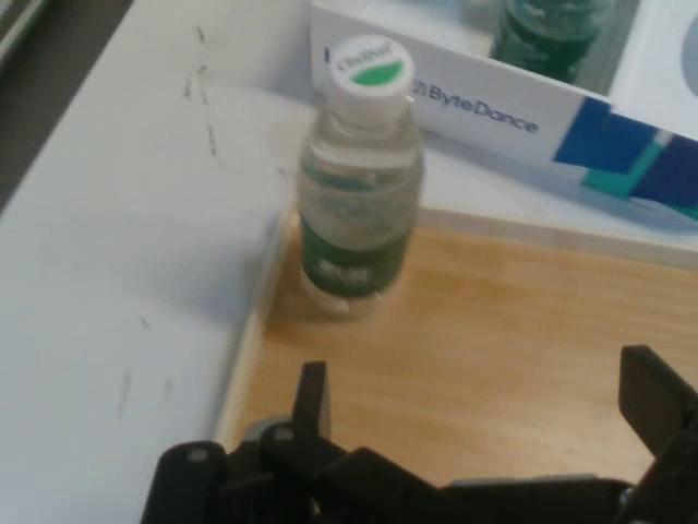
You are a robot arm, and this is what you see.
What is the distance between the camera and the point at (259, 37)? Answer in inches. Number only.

20.0

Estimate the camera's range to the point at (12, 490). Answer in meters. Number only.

0.353

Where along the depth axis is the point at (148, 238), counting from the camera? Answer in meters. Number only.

0.425

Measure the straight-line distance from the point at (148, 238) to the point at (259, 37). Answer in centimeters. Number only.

18.6

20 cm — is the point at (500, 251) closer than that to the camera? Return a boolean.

False

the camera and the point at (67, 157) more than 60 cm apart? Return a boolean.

False

